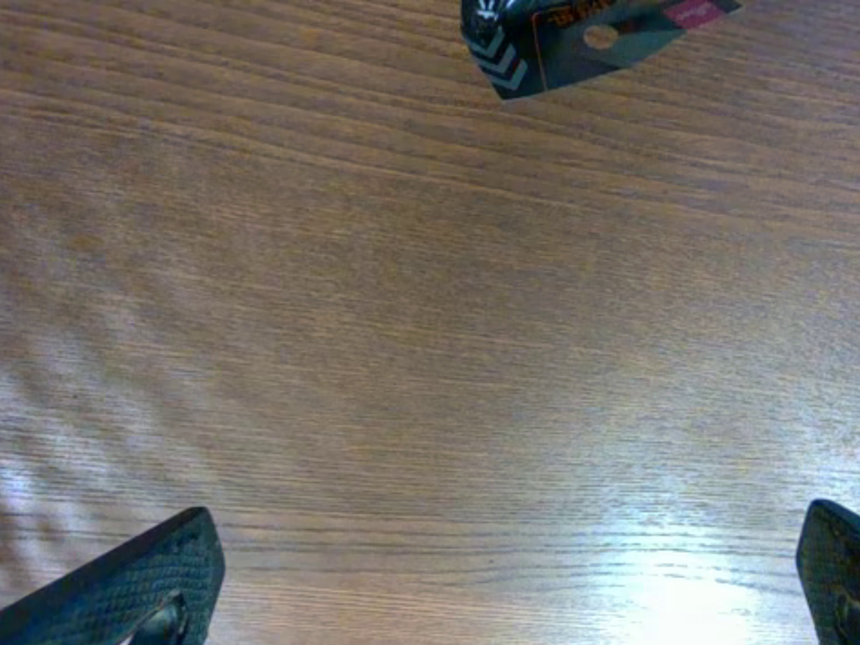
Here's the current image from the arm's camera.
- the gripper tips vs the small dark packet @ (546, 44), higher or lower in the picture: Lower
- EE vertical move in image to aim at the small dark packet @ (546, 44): Up
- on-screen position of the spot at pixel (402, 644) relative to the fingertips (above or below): Below
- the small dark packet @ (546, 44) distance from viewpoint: 17.2 cm
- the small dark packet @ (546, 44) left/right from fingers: 1.0 cm right
